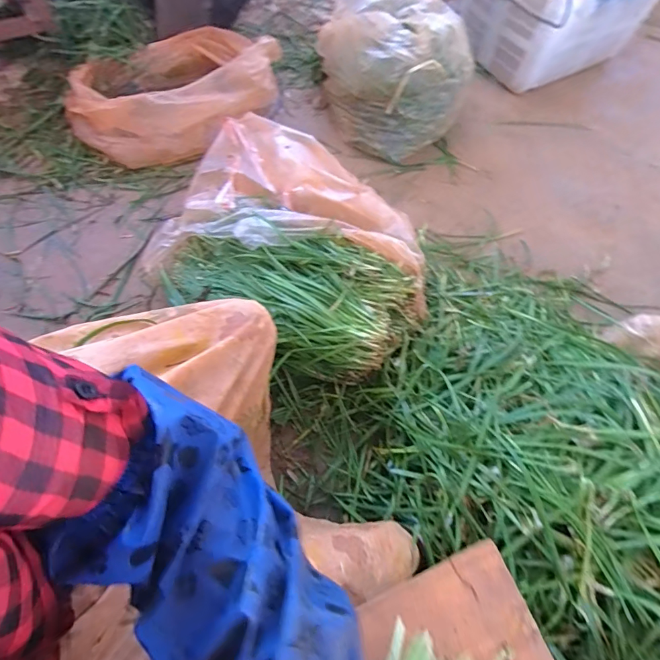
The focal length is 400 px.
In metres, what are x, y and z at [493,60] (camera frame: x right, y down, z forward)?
(0.550, -0.905, 1.297)

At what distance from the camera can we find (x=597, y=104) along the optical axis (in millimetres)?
1313

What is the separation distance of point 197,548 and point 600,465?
2.018 feet

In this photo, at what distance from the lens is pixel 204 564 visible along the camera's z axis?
0.236 meters

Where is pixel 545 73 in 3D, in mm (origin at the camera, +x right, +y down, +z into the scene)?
(720, -858, 1293)

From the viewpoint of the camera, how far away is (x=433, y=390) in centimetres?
82.2

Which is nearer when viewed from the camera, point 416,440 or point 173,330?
point 173,330

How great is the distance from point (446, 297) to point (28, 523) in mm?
880

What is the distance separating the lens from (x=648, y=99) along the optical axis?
4.342ft

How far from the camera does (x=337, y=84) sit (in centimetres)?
113.7

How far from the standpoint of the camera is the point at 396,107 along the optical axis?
3.579 feet

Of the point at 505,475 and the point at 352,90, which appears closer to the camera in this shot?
the point at 505,475

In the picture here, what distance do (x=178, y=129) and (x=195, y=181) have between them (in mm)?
232

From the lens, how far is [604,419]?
648 mm

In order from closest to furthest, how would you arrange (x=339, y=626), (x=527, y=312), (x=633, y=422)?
1. (x=339, y=626)
2. (x=633, y=422)
3. (x=527, y=312)

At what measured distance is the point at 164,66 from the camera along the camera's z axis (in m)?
1.180

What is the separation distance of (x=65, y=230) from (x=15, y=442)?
3.467ft

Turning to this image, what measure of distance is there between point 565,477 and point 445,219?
29.20 inches

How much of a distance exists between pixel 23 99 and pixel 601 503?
5.468 ft

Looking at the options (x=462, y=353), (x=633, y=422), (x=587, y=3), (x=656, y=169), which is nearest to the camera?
(x=633, y=422)

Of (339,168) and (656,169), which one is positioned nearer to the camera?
(339,168)

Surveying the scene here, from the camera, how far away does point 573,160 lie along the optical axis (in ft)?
4.038

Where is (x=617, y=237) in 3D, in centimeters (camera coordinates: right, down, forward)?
(82.6, -26.8, 113.3)
